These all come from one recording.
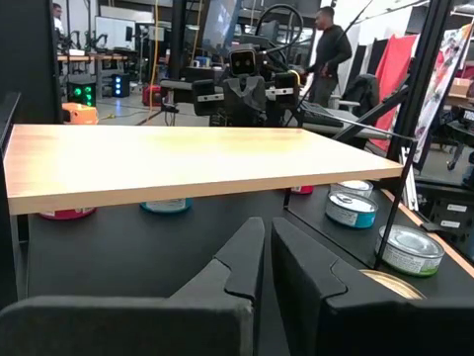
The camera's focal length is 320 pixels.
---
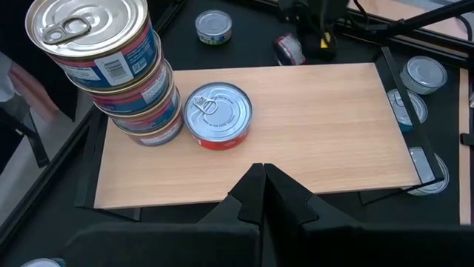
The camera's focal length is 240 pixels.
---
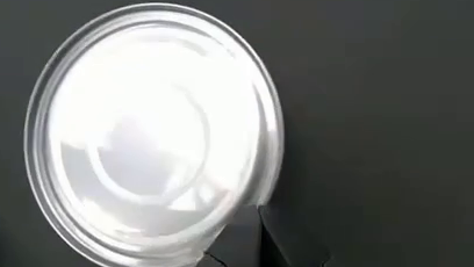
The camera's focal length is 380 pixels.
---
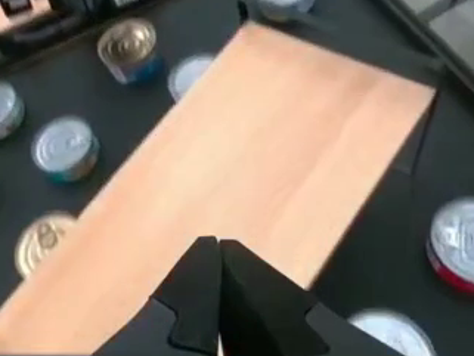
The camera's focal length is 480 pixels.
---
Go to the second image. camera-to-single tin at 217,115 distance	27.5 centimeters
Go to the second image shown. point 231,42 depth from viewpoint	57.9 centimeters
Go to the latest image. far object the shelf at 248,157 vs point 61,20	Point 61,20
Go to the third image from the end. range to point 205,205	42.4 centimeters
